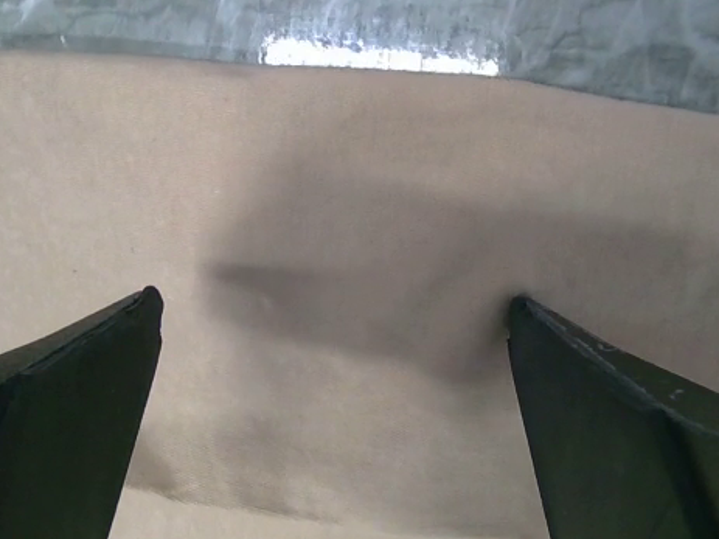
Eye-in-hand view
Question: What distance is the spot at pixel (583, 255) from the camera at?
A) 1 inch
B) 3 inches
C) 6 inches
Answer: C) 6 inches

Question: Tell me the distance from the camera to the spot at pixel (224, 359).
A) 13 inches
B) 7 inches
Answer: B) 7 inches

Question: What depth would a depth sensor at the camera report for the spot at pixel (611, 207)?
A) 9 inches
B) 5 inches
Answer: B) 5 inches

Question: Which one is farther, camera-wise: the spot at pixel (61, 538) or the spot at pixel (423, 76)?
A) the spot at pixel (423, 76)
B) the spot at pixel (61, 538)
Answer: A) the spot at pixel (423, 76)

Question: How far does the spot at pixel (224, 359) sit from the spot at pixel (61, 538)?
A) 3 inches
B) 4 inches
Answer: A) 3 inches

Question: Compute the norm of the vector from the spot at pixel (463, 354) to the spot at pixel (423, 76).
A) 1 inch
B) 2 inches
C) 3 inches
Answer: C) 3 inches

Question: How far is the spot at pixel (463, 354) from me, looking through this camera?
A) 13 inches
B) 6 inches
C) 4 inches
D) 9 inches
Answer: B) 6 inches

